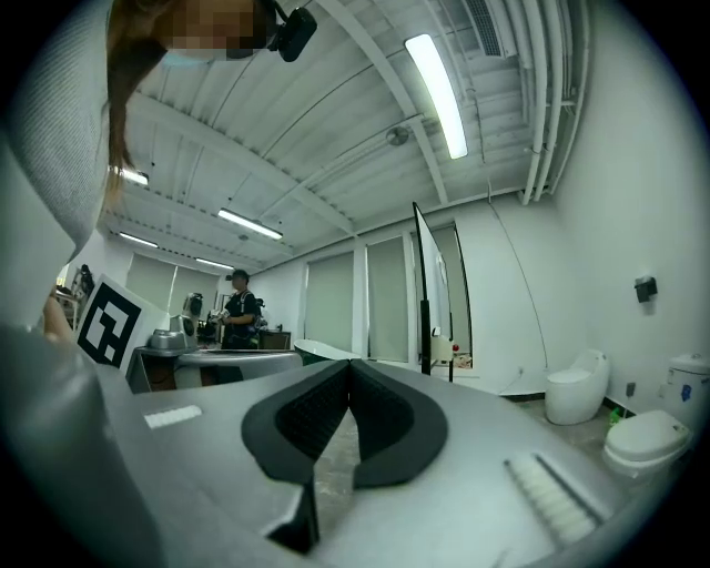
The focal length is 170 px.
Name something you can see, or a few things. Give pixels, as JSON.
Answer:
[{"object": "person", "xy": [236, 300]}, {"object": "board", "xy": [423, 288]}]

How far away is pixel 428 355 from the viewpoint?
63.9cm

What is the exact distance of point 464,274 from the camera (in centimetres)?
192.8

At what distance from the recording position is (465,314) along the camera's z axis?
5.959 ft

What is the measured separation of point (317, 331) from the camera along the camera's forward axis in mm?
3220

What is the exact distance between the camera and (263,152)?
1.441 metres

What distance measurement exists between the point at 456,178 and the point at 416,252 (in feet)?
3.835

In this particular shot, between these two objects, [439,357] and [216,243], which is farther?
[216,243]

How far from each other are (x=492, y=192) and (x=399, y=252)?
1.569 m

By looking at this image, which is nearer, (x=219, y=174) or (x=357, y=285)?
(x=219, y=174)

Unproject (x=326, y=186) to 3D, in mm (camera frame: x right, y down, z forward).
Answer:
(-368, -1211, 2048)

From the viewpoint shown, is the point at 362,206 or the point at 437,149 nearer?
the point at 437,149

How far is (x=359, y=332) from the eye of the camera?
2.583 metres

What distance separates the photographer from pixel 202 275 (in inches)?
161.16

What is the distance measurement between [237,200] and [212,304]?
13.188ft

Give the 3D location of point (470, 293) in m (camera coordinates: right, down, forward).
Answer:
(1.396, 0.182, 1.777)

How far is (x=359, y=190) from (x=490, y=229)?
70.45 inches

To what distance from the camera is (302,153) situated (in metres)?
1.518
